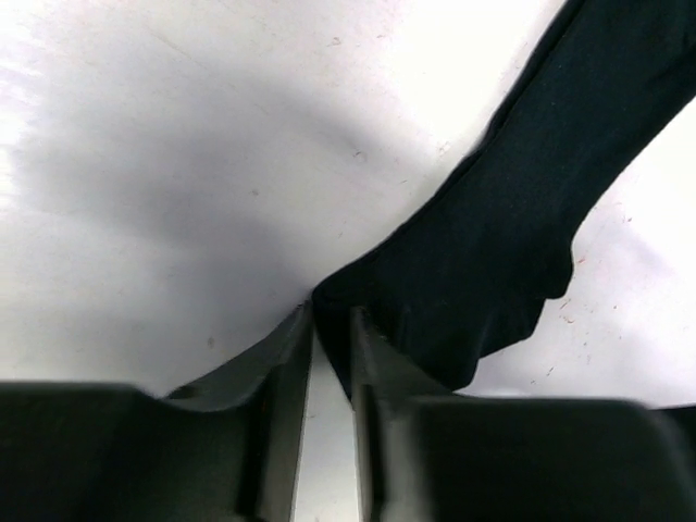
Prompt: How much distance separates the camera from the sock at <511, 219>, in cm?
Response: 18.6 centimeters

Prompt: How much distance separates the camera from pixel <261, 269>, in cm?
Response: 13.8 centimeters

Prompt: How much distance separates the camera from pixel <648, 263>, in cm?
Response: 28.1 centimeters

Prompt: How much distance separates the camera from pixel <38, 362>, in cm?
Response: 11.5 centimeters

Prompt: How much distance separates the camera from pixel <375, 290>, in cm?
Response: 16.3 centimeters

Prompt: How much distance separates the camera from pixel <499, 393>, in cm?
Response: 25.0 centimeters

